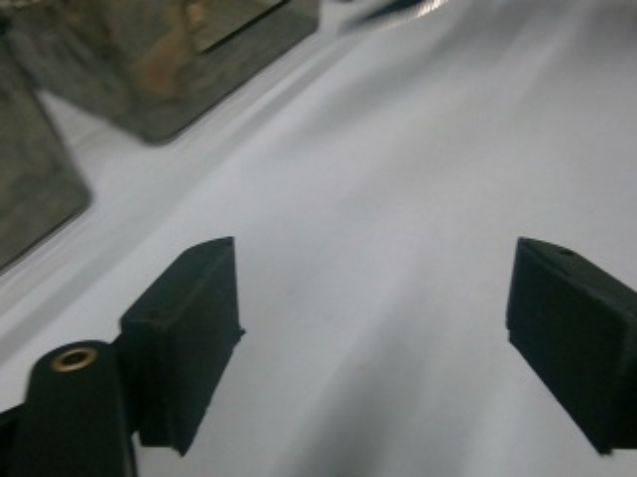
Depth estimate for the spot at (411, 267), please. 174 mm
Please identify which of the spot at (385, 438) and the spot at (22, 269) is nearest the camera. The spot at (385, 438)
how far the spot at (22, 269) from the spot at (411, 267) 153 mm
